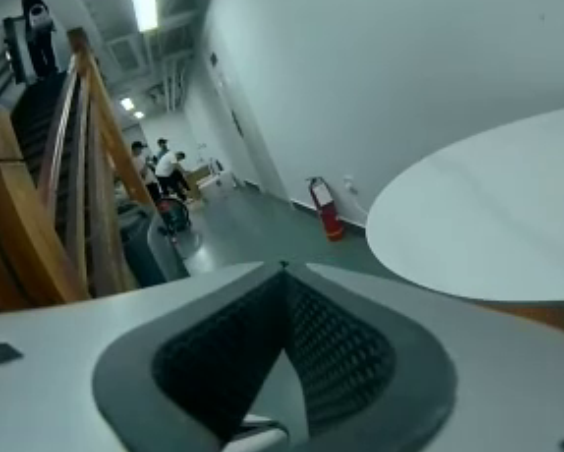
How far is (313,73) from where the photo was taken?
1456 millimetres

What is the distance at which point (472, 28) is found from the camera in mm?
601

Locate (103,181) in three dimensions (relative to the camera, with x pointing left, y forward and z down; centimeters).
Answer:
(116.4, 178.7, -22.6)

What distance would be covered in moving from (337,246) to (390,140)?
1.047 meters

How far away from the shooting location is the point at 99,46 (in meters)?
2.577

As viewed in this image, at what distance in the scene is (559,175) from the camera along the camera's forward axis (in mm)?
357

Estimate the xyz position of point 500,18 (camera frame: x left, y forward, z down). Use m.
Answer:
(-0.572, 0.518, -0.484)

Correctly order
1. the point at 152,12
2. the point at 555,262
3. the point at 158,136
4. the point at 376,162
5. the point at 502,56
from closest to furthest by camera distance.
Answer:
the point at 555,262 < the point at 502,56 < the point at 376,162 < the point at 152,12 < the point at 158,136

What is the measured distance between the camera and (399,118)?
110.2 cm

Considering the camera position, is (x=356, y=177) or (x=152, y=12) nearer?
(x=356, y=177)

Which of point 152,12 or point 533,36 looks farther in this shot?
point 152,12

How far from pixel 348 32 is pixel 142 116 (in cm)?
445.4

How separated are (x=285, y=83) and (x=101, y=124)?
1662 millimetres

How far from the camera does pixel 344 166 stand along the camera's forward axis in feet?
5.730

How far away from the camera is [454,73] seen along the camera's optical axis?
2.468 ft

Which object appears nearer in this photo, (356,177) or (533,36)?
(533,36)

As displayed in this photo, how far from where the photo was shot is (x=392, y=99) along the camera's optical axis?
3.520ft

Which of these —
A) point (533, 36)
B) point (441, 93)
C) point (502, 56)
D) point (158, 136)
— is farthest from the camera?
point (158, 136)

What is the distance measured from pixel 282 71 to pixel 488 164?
5.291 ft

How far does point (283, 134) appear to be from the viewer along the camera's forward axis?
2327 mm

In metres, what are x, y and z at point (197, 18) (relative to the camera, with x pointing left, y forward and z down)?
(1.036, 2.787, -2.323)

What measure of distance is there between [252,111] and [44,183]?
2.199 meters

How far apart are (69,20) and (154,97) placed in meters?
2.622
